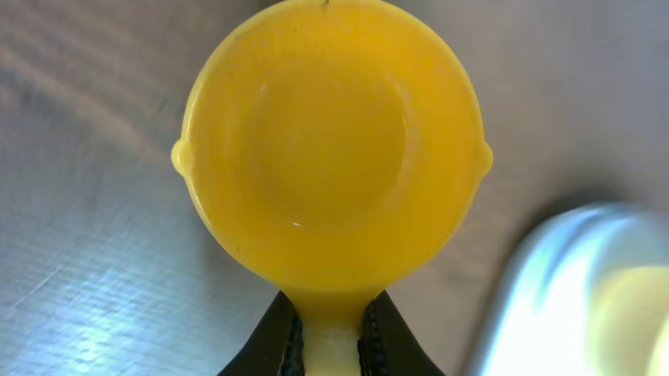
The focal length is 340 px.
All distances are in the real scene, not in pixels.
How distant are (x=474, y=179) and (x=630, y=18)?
0.980 feet

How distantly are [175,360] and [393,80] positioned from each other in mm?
154

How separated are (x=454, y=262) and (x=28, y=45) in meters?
0.23

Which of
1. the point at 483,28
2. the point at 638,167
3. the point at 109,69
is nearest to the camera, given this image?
the point at 109,69

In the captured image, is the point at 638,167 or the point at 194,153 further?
the point at 638,167

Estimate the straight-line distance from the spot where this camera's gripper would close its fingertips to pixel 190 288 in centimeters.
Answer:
9.1

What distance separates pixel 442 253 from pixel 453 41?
0.13 meters

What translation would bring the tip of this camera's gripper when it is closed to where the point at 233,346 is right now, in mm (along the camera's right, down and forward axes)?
(-49, 43, 68)

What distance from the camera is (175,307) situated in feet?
0.51

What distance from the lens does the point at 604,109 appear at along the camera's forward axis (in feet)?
0.83

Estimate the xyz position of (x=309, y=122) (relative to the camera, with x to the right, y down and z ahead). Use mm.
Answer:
(-7, -18, 93)

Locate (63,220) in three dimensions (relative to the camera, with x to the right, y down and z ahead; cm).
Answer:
(-11.3, 1.3, 13.9)

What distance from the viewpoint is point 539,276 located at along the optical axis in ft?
0.64

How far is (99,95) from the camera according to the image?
5.61 inches

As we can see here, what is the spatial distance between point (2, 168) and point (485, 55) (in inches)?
9.92

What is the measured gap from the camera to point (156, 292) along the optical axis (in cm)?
15.1

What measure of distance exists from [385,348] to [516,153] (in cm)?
20.2

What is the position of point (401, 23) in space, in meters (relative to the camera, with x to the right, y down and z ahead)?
(0.015, -0.039, 0.080)

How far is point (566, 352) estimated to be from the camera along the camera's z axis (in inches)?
7.22

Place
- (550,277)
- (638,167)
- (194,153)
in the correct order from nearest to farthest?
(194,153) → (550,277) → (638,167)

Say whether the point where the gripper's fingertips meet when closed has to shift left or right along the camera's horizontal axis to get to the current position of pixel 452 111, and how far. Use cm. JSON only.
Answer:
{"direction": "right", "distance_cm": 2.9}

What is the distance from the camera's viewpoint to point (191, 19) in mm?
155

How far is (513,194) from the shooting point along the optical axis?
22.4cm

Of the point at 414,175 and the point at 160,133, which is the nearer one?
the point at 414,175

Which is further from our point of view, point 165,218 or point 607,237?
point 607,237

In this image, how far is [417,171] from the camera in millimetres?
92

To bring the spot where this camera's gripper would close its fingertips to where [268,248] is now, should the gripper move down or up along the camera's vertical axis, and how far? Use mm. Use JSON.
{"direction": "up", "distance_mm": 19}
